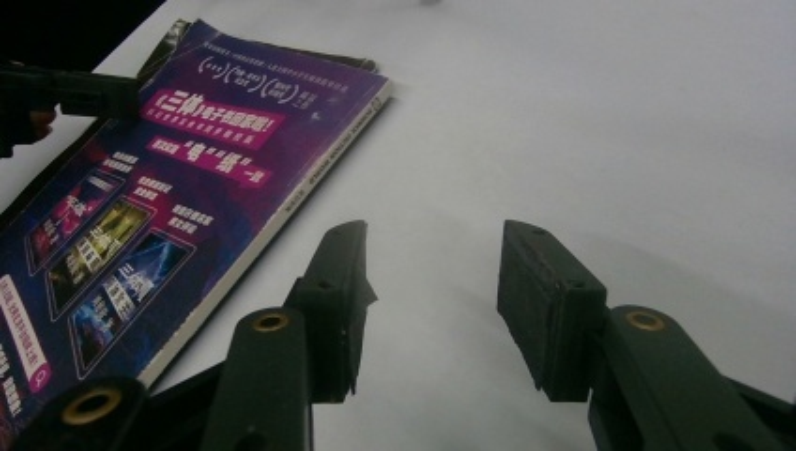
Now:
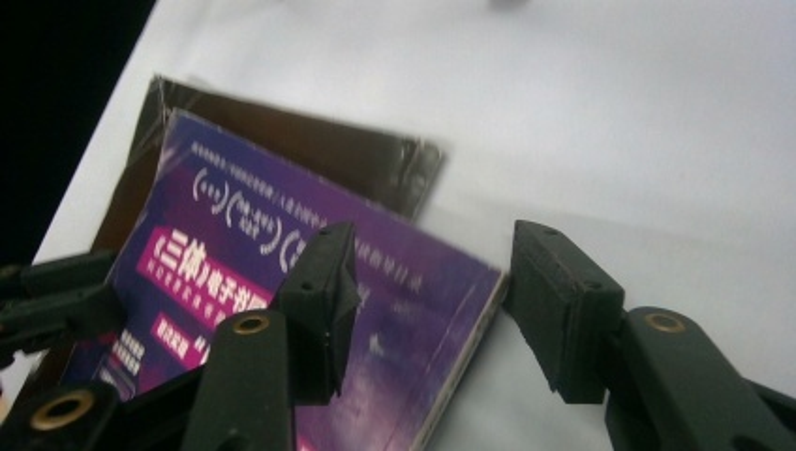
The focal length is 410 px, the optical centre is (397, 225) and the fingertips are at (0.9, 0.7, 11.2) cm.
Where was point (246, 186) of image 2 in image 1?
[244, 63]
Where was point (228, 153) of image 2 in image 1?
[233, 47]
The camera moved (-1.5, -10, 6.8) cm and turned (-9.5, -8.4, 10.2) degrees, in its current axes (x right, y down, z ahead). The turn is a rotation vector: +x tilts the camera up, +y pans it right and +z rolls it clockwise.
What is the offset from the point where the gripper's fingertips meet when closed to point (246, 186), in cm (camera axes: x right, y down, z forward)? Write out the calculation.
Match in image 1: (244, 63)
Lens distortion: small
Without the rotation = (244, 63) rotated by (9.5, 8.4, -10.2) degrees = (268, 15)
Shift in y = 15 - 186 = -171 px
Pixels from centre = 15 - 225 = -210 px
Depth = (focal length * move down - pixels from centre * move ahead) / shift = (410 * (-10) - (-210) * 6.8) / (-171) = (-4100 - (-1428)) / (-171) = -2672 / (-171) = 15.6 cm
Right of the camera = (x - centre x) * depth / focal length = (246 - 397) * 15.6 / 410 = -5.7 cm
Down from the camera = (y - centre y) * depth / focal length = (186 - 225) * 15.6 / 410 = -1.5 cm
From the fingertips = (right, down, depth) - fingertips = (-5.7, -1.5, 15.6) - (0.9, 0.7, 11.2) = (-6.6, -2.2, 4.4) cm
Is that point where the fingertips would close? no
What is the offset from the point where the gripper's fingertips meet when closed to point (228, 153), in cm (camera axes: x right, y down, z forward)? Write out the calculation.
Match in image 1: (233, 47)
Lens distortion: small
Without the rotation = (233, 47) rotated by (9.5, 8.4, -10.2) degrees = (253, 1)
Shift in y = 1 - 153 = -152 px
Pixels from centre = 1 - 225 = -224 px
Depth = (focal length * move down - pixels from centre * move ahead) / shift = (410 * (-10) - (-224) * 6.8) / (-152) = (-4100 - (-1523.2)) / (-152) = -2576.8 / (-152) = 17.0 cm
Right of the camera = (x - centre x) * depth / focal length = (228 - 397) * 17.0 / 410 = -7.0 cm
Down from the camera = (y - centre y) * depth / focal length = (153 - 225) * 17.0 / 410 = -3.0 cm
From the fingertips = (right, down, depth) - fingertips = (-7.0, -3.0, 17.0) - (0.9, 0.7, 11.2) = (-7.9, -3.7, 5.8) cm
Is that point where the fingertips would close? no
